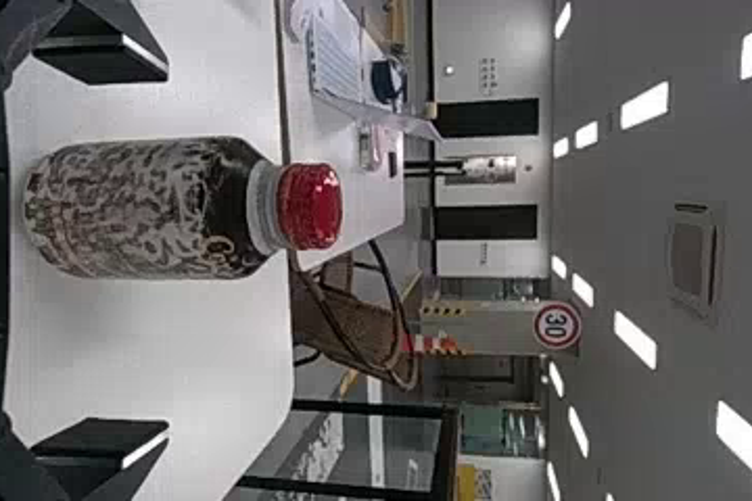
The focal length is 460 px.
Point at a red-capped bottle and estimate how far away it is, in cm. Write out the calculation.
Position in the image: (155, 209)
Edge pixels: (24, 207), (341, 207)
Apparent size = 341 - 24 = 317 px
Physical size ≈ 13.6 cm
Depth = focal length · physical size / apparent size = 460 · 13.6 / 317 = 19.7 cm
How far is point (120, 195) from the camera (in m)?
0.184
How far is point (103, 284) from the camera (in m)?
0.243
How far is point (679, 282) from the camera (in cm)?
351.0
